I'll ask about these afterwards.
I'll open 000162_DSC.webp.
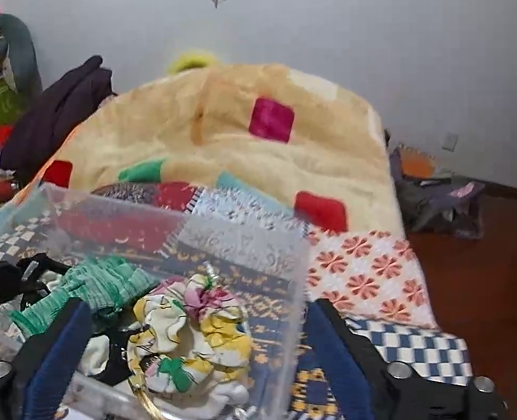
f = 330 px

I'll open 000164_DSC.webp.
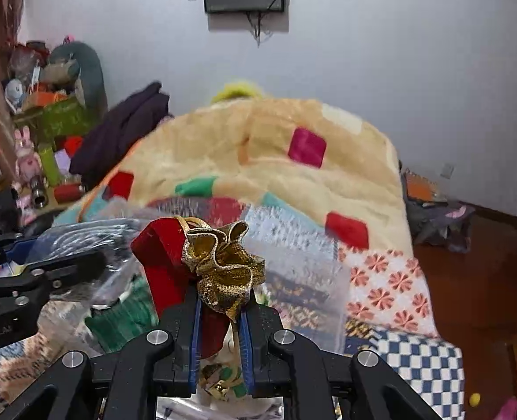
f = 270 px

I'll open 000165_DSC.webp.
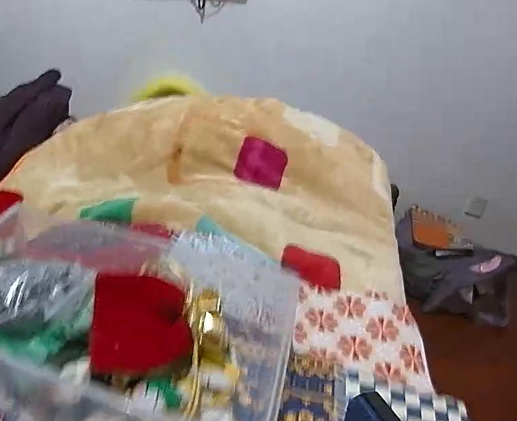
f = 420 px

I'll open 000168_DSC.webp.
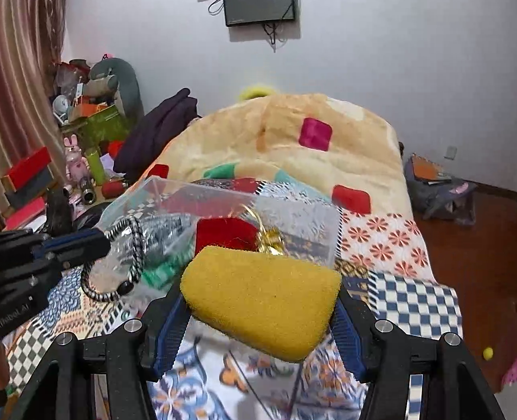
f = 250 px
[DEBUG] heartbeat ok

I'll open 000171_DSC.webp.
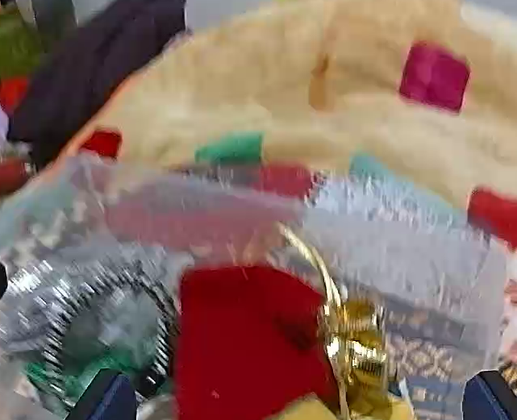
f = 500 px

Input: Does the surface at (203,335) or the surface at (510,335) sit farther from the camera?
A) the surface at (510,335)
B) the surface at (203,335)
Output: A)
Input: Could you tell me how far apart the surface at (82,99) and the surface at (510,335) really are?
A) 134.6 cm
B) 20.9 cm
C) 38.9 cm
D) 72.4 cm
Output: D)
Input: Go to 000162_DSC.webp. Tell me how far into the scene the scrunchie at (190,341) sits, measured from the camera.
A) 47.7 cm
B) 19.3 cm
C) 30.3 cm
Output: B)
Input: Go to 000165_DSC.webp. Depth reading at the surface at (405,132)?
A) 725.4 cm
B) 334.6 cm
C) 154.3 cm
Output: C)
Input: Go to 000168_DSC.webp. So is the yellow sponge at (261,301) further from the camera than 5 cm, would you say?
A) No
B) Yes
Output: B)
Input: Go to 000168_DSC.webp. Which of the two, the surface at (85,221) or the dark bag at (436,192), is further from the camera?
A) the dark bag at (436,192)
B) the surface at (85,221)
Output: A)
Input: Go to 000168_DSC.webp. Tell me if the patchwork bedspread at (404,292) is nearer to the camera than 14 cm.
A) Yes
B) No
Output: B)
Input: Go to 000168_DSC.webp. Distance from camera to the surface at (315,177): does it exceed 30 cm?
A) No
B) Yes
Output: B)
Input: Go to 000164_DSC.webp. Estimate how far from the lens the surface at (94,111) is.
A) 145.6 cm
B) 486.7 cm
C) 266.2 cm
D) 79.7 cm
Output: A)
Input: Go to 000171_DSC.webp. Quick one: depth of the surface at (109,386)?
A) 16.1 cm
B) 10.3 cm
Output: B)
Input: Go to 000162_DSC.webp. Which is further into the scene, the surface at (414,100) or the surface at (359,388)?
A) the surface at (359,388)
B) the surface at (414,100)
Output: B)
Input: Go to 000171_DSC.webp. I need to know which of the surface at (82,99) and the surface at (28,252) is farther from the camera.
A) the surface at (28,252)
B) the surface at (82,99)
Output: B)
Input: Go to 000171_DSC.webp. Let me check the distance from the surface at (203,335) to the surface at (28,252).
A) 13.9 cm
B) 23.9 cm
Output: A)
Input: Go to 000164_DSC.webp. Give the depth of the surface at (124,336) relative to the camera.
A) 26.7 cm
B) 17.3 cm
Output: B)
